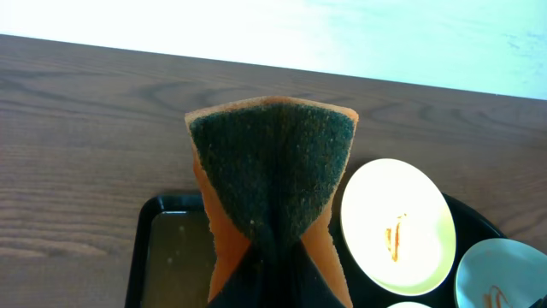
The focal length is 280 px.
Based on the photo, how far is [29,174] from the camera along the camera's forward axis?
0.342 metres

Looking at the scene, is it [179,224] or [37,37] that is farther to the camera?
[37,37]

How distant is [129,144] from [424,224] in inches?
17.40

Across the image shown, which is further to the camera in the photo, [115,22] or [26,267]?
[115,22]

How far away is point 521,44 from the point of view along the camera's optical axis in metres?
0.546

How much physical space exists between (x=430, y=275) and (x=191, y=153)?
1.213ft

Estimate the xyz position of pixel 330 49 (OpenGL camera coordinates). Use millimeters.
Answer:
(101, 195, -511)

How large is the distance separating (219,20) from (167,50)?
11.4cm

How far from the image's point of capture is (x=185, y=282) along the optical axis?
1.039ft

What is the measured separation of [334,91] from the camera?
1.776 feet

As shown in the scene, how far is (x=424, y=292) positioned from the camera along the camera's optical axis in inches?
13.67

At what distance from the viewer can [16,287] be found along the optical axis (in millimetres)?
284

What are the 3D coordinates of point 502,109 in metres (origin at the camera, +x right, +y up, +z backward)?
(0.530, 0.107, -0.643)

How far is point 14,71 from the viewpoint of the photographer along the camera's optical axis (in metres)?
0.410

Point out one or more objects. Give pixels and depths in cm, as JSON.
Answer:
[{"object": "soft sponge", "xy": [273, 162], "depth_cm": 8.2}]

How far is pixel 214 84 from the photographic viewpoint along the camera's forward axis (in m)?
0.484

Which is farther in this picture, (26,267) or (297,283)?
(26,267)

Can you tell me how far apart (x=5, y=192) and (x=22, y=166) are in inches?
1.42
